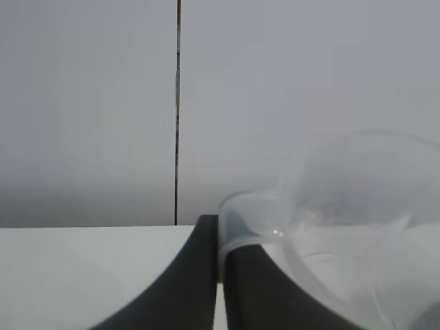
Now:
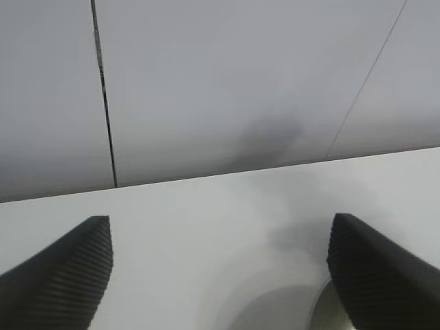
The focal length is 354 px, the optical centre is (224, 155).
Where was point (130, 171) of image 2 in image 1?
[182, 204]
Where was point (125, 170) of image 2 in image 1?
[178, 201]
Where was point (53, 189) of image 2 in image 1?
[107, 216]
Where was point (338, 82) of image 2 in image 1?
[397, 118]
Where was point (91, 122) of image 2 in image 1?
[151, 143]
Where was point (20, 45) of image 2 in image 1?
[100, 61]
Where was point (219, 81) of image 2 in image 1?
[274, 108]
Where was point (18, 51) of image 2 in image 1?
[98, 67]
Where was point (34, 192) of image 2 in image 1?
[89, 218]
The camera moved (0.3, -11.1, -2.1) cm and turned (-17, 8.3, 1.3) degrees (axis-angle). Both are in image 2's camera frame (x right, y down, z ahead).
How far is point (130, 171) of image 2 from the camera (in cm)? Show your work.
In image 1: (182, 204)
Lens distortion: small
Without the rotation = (182, 204) rotated by (17, -8.3, -1.3) degrees = (128, 99)
Shift in y = 99 - 171 = -72 px
Pixels from centre = 99 - 155 = -56 px
Depth = (focal length * move down - pixels from centre * move ahead) / shift = (354 * (-11.1) - (-56) * (-2.1)) / (-72) = (-3929.4 - 117.6) / (-72) = -4047 / (-72) = 56.2 cm
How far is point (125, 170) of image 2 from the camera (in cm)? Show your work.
In image 1: (178, 201)
Lens distortion: small
Without the rotation = (178, 201) rotated by (17, -8.3, -1.3) degrees = (124, 96)
Shift in y = 96 - 170 = -74 px
Pixels from centre = 96 - 155 = -59 px
Depth = (focal length * move down - pixels from centre * move ahead) / shift = (354 * (-11.1) - (-59) * (-2.1)) / (-74) = (-3929.4 - 123.9) / (-74) = -4053.3 / (-74) = 54.8 cm
